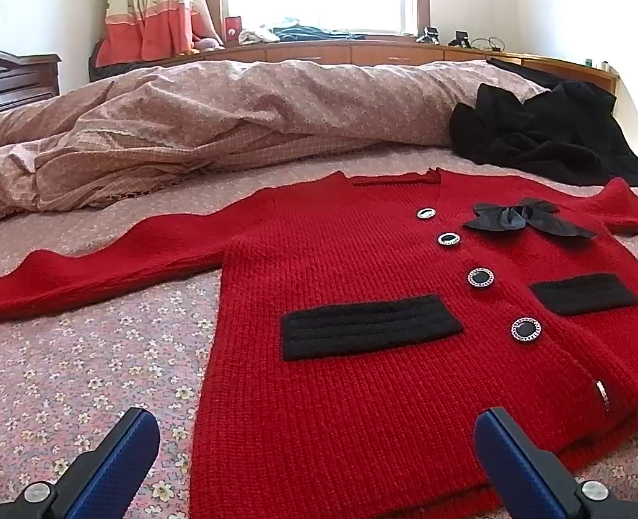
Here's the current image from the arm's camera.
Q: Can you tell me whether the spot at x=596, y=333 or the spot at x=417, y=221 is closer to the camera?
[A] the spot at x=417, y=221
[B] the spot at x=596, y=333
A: [B] the spot at x=596, y=333
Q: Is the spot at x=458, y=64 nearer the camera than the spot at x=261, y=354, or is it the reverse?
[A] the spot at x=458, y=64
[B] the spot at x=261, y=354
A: [B] the spot at x=261, y=354
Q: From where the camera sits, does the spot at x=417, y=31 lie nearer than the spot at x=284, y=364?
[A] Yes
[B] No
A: [B] No
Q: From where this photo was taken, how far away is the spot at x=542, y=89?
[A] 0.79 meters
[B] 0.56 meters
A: [A] 0.79 meters
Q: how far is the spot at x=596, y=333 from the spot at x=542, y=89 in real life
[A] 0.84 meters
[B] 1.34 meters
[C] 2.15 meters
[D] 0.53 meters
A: [A] 0.84 meters
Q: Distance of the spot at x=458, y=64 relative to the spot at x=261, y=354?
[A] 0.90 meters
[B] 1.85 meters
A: [A] 0.90 meters
